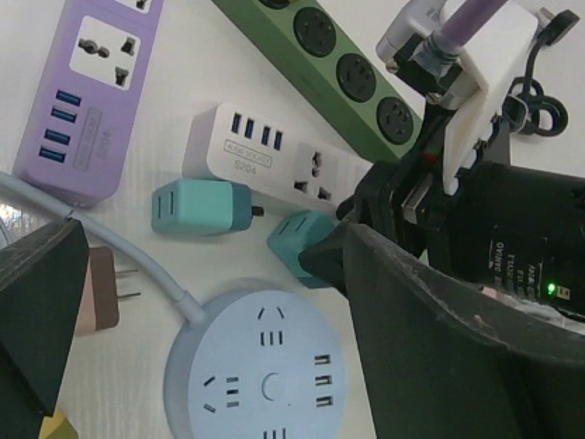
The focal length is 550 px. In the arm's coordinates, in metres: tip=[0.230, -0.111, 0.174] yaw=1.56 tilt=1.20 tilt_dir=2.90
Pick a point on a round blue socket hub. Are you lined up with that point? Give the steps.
Round blue socket hub: pixel (255, 389)
Where the gripper would land if it went straight down: (61, 265)
Error right in the picture ≈ 0.104 m
Error up in the picture ≈ -0.064 m
Picture right, in the arm's axes = (cos(yaw), sin(yaw)) = (cos(1.56), sin(1.56)) = (0.011, 1.000)
Picture up, in the arm's axes = (-sin(yaw), cos(yaw)) = (-1.000, 0.011)
Move = error right × picture right + error up × picture up = 0.104 × (0.011, 1.000) + (-0.064) × (-1.000, 0.011) = (0.065, 0.103) m
New position = tip + move = (0.230, -0.111) + (0.065, 0.103) = (0.295, -0.008) m
Length of the move = √(0.065² + 0.103²) = 0.122 m
Lined up (within 0.02 m)? 0.122 ≥ 0.02, so no
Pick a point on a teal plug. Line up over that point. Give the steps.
Teal plug: pixel (304, 228)
Where the gripper would land if it went straight down: (61, 265)
Error right in the picture ≈ 0.135 m
Error up in the picture ≈ 0.026 m
Picture right, in the arm's axes = (cos(yaw), sin(yaw)) = (cos(1.56), sin(1.56)) = (0.011, 1.000)
Picture up, in the arm's axes = (-sin(yaw), cos(yaw)) = (-1.000, 0.011)
Move = error right × picture right + error up × picture up = 0.135 × (0.011, 1.000) + 0.026 × (-1.000, 0.011) = (-0.025, 0.135) m
New position = tip + move = (0.230, -0.111) + (-0.025, 0.135) = (0.205, 0.024) m
Length of the move = √((-0.025)² + 0.135²) = 0.137 m
Lined up before moving (within 0.02 m)? 0.137 ≥ 0.02, so no
